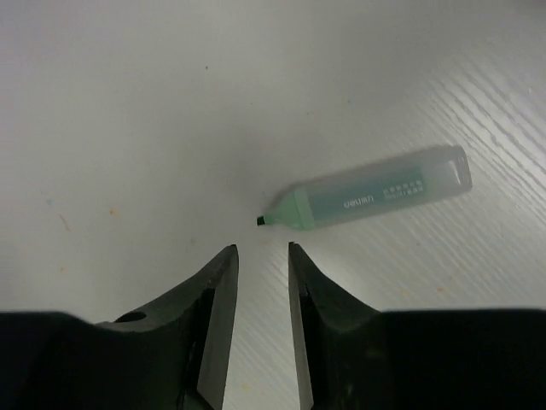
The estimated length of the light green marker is 10.7 centimeters.
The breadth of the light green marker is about 2.4 centimeters.
